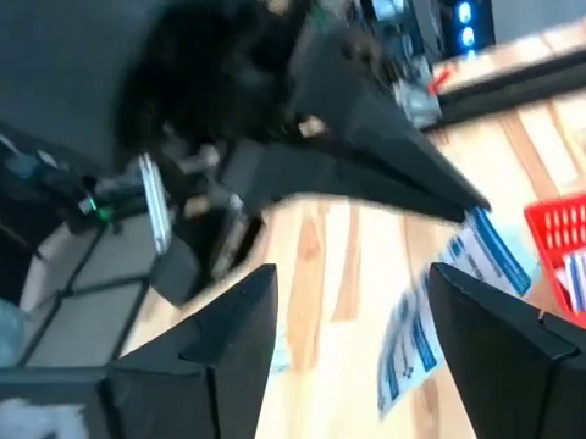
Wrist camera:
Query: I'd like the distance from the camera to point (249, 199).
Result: 14.1 centimeters
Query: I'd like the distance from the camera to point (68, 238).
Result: 292.8 centimeters
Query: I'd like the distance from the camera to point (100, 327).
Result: 203.8 centimeters
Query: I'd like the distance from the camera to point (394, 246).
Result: 44.8 centimeters
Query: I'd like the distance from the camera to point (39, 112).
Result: 10.1 centimeters
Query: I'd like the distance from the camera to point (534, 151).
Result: 45.1 centimeters
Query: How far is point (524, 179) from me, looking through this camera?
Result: 42.9 centimeters
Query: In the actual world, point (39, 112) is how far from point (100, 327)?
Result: 220.2 centimeters
